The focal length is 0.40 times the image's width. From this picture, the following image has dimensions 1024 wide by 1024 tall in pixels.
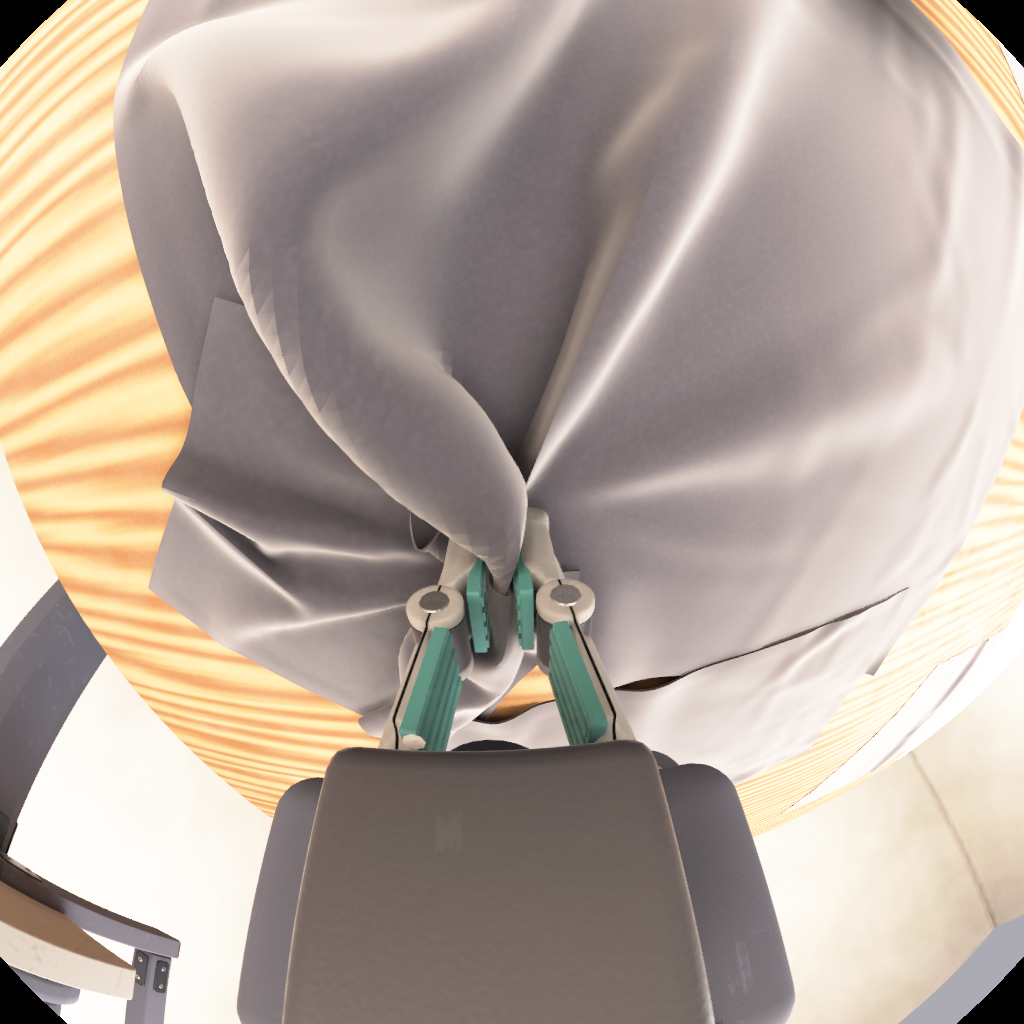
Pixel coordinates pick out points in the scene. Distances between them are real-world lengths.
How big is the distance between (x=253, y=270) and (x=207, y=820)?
171.1cm

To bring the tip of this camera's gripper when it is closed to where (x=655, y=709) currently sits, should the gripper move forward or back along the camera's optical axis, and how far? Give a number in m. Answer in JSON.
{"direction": "forward", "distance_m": 0.080}

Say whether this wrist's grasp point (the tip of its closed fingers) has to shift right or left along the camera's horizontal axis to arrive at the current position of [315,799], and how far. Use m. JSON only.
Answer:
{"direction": "left", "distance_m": 0.024}

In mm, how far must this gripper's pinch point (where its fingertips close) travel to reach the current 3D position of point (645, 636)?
90

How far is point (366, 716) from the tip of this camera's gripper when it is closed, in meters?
0.14

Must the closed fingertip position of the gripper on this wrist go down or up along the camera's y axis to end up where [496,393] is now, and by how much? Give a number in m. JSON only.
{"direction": "up", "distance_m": 0.054}

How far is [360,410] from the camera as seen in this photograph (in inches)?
3.01

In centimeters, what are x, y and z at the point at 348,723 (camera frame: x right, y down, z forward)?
(-10.0, 12.9, 21.3)

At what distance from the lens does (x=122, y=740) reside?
635mm

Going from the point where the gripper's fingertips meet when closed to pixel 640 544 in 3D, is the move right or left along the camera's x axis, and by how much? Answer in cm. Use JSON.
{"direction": "right", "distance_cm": 5.5}

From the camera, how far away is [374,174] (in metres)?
0.06

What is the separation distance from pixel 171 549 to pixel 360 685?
119 millimetres

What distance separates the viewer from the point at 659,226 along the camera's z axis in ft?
0.27

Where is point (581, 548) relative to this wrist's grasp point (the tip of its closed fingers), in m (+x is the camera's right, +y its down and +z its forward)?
(0.030, -0.003, 0.016)

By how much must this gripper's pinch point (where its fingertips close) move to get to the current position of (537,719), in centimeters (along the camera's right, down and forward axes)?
(1.8, 10.2, 7.7)

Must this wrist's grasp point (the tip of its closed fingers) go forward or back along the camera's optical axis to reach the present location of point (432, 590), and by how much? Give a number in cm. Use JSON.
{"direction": "back", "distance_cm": 3.1}

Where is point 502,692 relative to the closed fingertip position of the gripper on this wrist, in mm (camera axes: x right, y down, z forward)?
(0, 49, 3)

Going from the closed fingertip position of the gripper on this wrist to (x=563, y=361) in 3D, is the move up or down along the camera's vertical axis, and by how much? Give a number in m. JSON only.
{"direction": "up", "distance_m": 0.062}

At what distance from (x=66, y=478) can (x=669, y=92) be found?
299 millimetres

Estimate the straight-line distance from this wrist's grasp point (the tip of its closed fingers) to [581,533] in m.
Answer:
0.03
